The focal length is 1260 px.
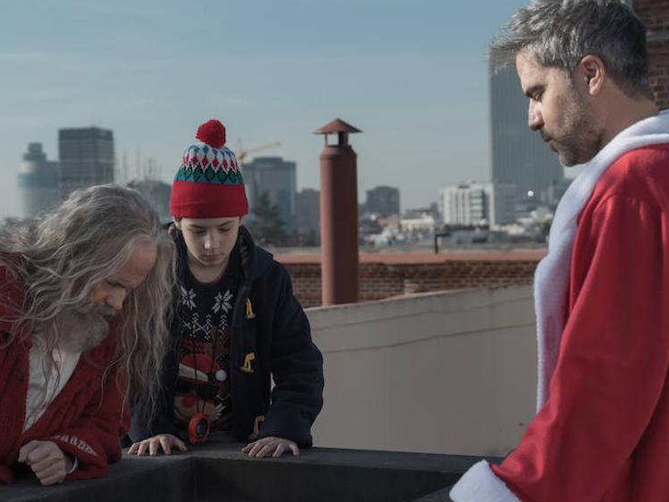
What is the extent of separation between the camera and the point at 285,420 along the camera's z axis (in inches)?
128

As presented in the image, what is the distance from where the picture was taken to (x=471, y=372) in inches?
323

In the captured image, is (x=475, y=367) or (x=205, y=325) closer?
(x=205, y=325)

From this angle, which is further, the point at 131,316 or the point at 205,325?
the point at 205,325

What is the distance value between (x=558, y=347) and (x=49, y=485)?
116 cm

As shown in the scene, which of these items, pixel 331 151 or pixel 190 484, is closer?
pixel 190 484

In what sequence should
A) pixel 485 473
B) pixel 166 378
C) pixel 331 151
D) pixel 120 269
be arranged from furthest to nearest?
pixel 331 151 → pixel 166 378 → pixel 120 269 → pixel 485 473

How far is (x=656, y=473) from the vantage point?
223 cm

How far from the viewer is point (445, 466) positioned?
9.45 feet

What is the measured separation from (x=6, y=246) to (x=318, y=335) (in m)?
3.67

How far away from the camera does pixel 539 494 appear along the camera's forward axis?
217 cm

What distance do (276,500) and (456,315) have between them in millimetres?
5076

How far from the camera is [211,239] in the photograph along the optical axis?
3454 mm

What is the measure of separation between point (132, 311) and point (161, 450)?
44 cm

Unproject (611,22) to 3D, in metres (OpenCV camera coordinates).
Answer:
(0.52, -0.42, 2.38)

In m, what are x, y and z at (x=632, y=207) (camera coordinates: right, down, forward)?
(0.52, -0.08, 2.23)

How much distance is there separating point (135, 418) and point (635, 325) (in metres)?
1.61

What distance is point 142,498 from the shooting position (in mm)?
2965

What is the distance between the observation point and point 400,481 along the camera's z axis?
2884mm

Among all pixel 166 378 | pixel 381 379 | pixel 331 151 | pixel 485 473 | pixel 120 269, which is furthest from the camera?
pixel 331 151

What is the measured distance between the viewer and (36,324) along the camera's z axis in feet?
8.95

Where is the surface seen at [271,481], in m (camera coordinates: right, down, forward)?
(-0.15, 0.56, 3.04)

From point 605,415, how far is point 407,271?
18558 mm
